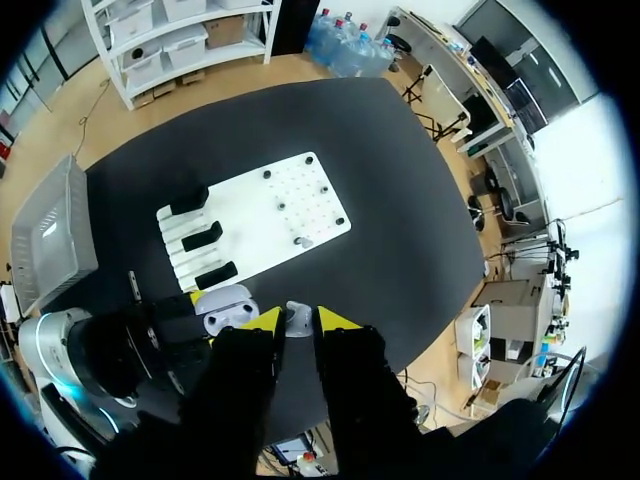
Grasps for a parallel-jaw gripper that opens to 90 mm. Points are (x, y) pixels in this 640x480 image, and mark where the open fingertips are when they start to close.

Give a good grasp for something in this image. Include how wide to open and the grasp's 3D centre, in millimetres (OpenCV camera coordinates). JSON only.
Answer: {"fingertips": [[200, 226], [209, 252]], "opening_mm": 42, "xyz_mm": [-152, 9, 289]}

